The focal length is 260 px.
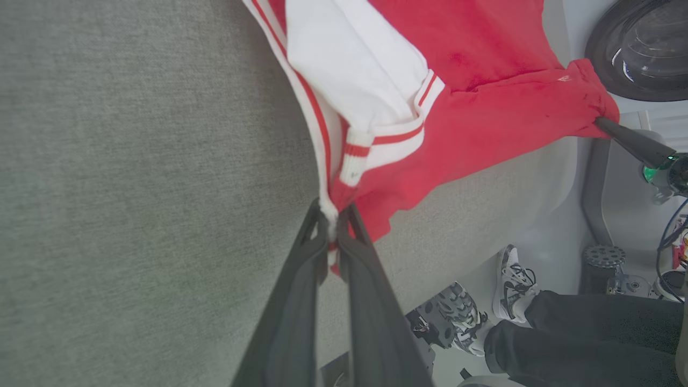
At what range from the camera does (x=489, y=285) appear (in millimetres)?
1090

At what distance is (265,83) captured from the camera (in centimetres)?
16.0

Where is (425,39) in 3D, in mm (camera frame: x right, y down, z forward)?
(70, -123, 223)

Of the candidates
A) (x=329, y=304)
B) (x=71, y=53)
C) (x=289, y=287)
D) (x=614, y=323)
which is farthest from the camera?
(x=614, y=323)

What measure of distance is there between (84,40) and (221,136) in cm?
7.3

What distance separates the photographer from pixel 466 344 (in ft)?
2.70

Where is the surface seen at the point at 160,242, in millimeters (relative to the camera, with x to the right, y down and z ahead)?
(-94, 30, 134)

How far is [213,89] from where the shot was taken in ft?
0.48

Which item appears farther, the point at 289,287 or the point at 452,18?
the point at 452,18

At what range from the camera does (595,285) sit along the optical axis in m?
1.68

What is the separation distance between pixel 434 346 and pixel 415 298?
0.58 m

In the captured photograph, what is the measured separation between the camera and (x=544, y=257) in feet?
4.82

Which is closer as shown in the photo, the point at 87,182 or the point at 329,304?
the point at 87,182

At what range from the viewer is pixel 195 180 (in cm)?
14.2

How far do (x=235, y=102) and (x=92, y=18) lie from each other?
7.3 cm

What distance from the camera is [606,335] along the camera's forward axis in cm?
69.4

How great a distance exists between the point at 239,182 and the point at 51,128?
0.09m

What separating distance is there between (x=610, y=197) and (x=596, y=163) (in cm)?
24.0

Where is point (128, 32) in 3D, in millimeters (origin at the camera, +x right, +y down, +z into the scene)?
(-105, -74, 125)

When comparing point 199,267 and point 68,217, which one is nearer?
point 68,217

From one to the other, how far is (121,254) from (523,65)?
1.273 ft

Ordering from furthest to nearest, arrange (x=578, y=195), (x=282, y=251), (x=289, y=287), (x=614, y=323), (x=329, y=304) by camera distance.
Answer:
(x=578, y=195) → (x=614, y=323) → (x=329, y=304) → (x=282, y=251) → (x=289, y=287)

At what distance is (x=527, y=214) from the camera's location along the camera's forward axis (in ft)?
1.21
